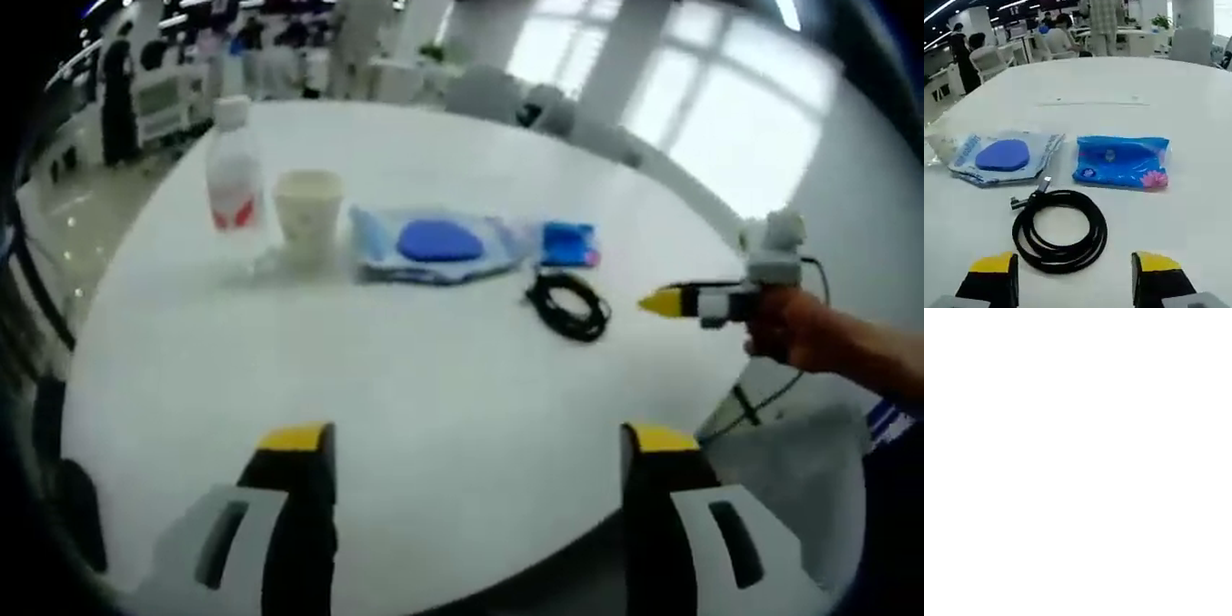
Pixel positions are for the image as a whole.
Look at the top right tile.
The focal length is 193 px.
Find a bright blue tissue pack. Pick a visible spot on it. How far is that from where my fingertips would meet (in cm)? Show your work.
Where the fingertips would meet: pixel (1089, 252), depth ≈ 12.8 cm
Bright blue tissue pack: pixel (1122, 162), depth ≈ 26.6 cm
Forward = object depth − fingertip depth = 26.6 − 12.8 = 13.8 cm
Right of the fingertips ≈ 5.8 cm
Down from the fingertips ≈ -7.2 cm
Distance = √(forward² + right² + down²) = √(13.8² + 5.8² + (-7.2)²) = 16.6 cm
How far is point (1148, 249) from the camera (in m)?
0.185
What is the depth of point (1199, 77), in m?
0.566
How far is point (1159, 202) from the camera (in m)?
0.225
